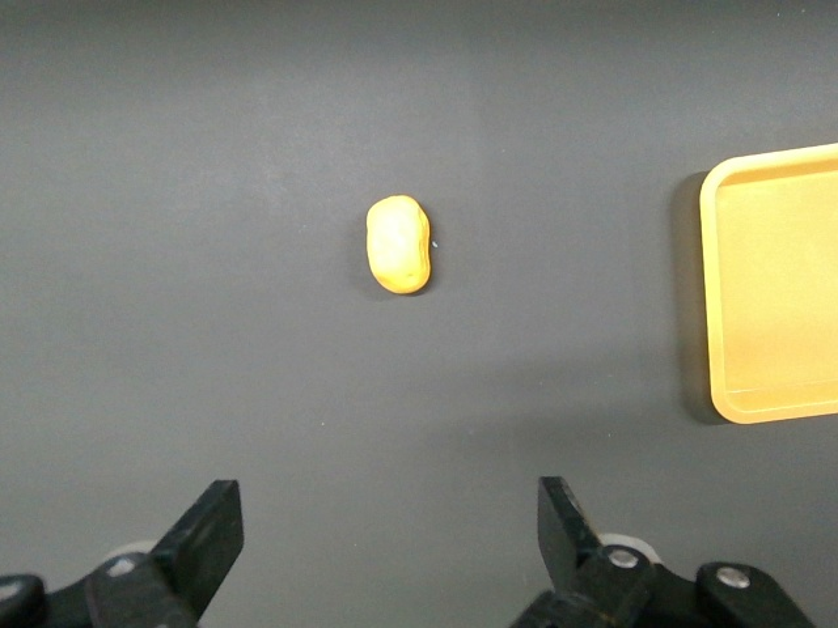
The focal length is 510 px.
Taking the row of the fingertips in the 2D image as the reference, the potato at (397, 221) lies above it.
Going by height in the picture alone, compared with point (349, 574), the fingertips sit higher.
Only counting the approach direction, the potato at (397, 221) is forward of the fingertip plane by 32.1 cm.
